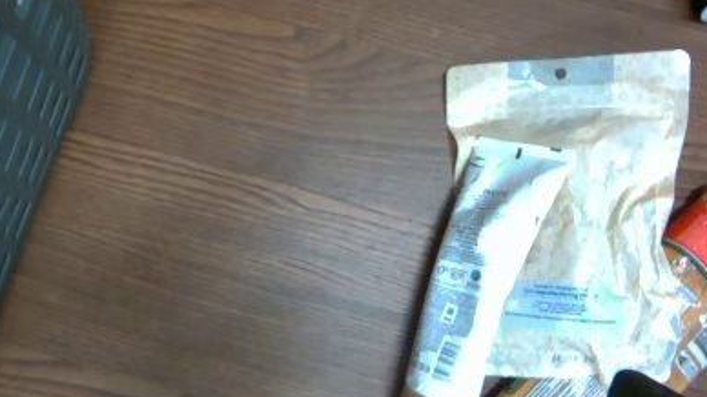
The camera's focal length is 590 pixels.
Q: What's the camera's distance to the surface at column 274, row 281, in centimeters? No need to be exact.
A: 43 centimeters
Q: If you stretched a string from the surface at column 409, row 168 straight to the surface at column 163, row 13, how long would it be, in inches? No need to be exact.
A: 9 inches
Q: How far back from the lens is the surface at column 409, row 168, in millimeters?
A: 457 millimeters
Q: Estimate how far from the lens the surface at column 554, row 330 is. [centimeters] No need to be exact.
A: 41 centimeters
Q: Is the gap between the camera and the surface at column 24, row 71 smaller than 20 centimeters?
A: no
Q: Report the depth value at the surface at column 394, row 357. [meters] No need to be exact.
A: 0.44 meters
